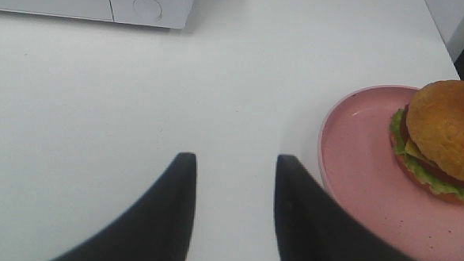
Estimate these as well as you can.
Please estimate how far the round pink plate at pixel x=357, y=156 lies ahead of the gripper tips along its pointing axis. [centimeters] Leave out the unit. 22.4
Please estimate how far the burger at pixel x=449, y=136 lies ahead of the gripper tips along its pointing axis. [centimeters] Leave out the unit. 16.3
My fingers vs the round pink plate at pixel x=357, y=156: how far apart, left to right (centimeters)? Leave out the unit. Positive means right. 11.7
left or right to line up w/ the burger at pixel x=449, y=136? right
